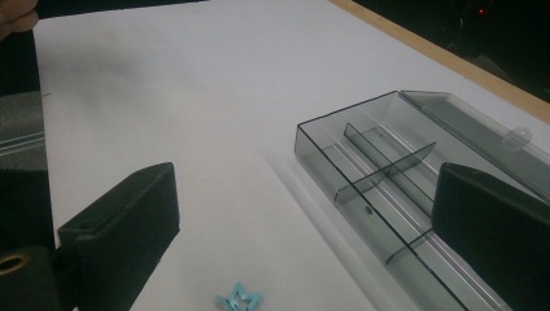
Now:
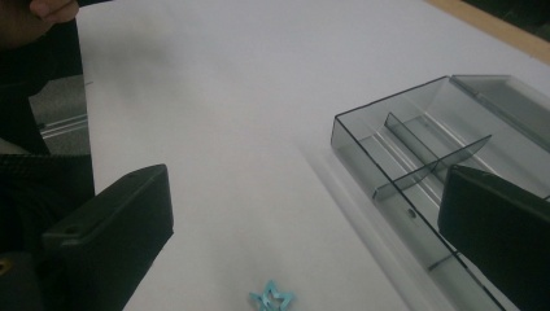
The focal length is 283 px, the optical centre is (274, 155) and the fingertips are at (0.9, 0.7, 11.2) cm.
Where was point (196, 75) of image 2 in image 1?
[162, 87]
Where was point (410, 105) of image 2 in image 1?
[366, 117]
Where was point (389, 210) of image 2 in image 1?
[350, 211]
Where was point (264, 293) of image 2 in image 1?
[232, 295]
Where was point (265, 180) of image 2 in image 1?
[231, 187]
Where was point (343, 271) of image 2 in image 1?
[308, 270]
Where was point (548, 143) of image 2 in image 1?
[483, 149]
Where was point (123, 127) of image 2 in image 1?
[84, 138]
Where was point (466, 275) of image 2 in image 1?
[419, 264]
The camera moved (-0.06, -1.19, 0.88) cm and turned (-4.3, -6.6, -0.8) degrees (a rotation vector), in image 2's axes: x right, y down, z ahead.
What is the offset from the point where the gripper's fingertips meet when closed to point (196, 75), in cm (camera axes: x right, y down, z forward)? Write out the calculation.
In image 1: (162, 87)
Lens distortion: small
Without the rotation = (162, 87) rotated by (4.3, 6.6, 0.8) degrees = (197, 66)
Parallax in y = 66 − 75 = -9 px, too small to triangulate
Depth by eye ≈ 32.7 cm
Right of the camera = (x − centre x) × depth / focal length = (196 − 274) × 32.7 / 283 = -9.0 cm
Down from the camera = (y − centre y) × depth / focal length = (75 − 155) × 32.7 / 283 = -9.2 cm
Offset = (right, down, depth) − fingertips = (-9.0, -9.2, 32.7) − (0.9, 0.7, 11.2) = (-9.9, -9.9, 21.5) cm
Between the fingers? no
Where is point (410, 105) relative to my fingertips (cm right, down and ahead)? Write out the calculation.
In image 1: (366, 117)
Lens distortion: small, but there's too little parallax to triangulate reliably
Depth by eye ≈ 25.9 cm
Right of the camera = (x − centre x) × depth / focal length = (410 − 274) × 25.9 / 283 = 12.4 cm
Down from the camera = (y − centre y) × depth / focal length = (105 − 155) × 25.9 / 283 = -4.6 cm
Offset = (right, down, depth) − fingertips = (12.4, -4.6, 25.9) − (0.9, 0.7, 11.2) = (11.5, -5.3, 14.7) cm
Between the fingers? no
